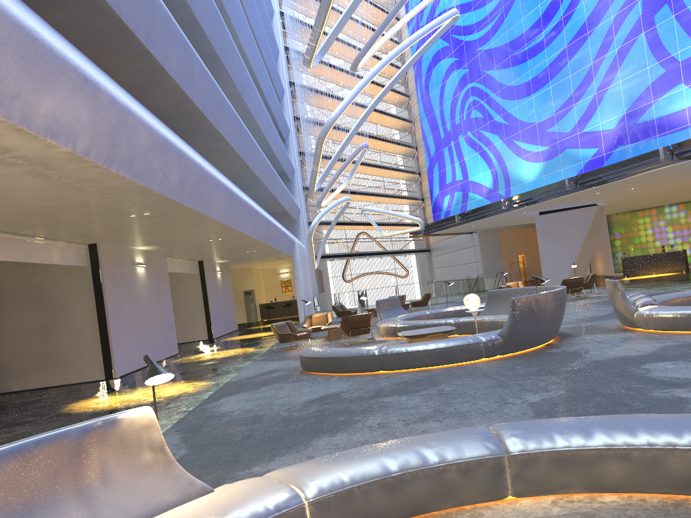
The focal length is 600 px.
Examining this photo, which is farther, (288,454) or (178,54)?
(178,54)

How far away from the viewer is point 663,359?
8.14 meters

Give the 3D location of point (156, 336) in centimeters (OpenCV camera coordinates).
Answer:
(-580, 174, 1834)

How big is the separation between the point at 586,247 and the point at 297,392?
26.2 meters

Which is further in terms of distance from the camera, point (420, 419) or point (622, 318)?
point (622, 318)

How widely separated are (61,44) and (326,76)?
46529 millimetres

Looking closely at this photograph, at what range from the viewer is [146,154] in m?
8.74

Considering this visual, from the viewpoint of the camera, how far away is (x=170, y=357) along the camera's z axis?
1918 cm

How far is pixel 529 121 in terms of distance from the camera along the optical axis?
29282 mm

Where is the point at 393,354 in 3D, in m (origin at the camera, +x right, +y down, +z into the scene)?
(0.81, 1.25, 9.98)

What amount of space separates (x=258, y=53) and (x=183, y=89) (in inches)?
563

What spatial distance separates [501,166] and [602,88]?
821 cm

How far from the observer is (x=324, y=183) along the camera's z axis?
150 feet

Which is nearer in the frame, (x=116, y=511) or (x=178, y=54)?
(x=116, y=511)

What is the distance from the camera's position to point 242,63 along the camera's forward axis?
775 inches

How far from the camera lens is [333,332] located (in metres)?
17.6

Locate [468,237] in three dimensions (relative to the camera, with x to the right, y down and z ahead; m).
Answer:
(9.80, -3.37, 47.60)

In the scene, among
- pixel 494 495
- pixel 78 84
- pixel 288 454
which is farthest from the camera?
pixel 78 84

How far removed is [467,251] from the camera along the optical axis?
4817 centimetres

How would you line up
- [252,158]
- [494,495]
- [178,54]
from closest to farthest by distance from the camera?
[494,495]
[178,54]
[252,158]

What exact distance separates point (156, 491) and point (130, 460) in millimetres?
240

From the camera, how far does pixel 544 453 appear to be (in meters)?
3.86

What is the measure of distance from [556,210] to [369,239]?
20.4m
